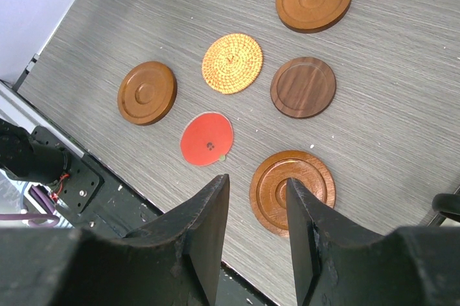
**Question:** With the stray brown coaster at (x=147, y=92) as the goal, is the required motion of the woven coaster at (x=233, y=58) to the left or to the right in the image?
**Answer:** left

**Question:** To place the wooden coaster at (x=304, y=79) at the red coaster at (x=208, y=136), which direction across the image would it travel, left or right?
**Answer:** left

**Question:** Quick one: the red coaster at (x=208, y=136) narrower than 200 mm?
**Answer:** yes

